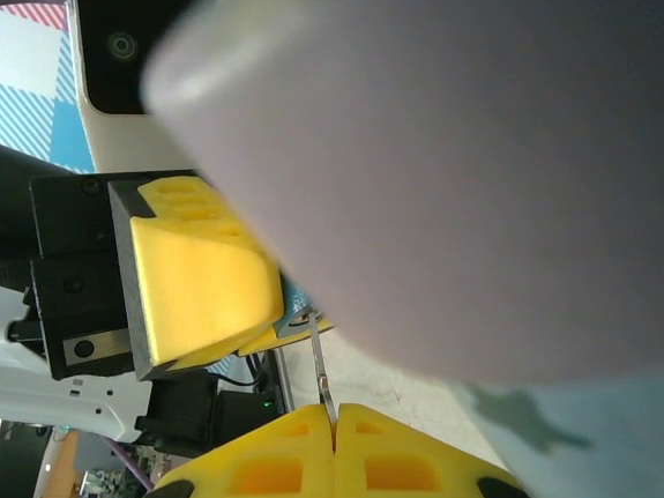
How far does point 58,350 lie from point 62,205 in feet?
0.161

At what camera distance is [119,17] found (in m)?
0.135

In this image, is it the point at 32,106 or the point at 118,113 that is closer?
the point at 118,113

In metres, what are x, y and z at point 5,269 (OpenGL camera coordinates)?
(-0.150, -0.009, -0.204)

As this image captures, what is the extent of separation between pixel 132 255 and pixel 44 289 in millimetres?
55

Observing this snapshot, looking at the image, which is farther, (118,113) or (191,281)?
(118,113)

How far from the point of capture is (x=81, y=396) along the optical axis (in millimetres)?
410

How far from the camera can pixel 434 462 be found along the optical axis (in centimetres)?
6.7

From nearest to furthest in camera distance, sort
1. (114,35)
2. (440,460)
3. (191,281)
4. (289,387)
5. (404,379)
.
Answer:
(440,460) → (191,281) → (114,35) → (404,379) → (289,387)

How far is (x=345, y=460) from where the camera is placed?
67 mm

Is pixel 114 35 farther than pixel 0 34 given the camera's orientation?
No

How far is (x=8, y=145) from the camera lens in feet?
1.925

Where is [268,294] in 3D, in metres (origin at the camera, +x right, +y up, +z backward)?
(-0.013, -0.009, -0.092)

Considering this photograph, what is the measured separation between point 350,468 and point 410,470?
0.012m

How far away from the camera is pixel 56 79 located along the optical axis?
0.590 metres

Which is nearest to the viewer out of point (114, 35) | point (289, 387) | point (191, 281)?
point (191, 281)

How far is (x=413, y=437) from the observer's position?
74mm

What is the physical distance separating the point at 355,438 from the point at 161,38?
0.133 meters

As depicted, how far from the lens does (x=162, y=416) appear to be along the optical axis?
0.439 m

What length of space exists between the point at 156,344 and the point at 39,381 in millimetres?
379

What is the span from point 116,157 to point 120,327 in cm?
5.8

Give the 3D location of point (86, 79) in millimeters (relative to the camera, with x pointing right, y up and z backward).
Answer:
(-75, 52, -138)

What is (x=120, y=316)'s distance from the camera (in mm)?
156
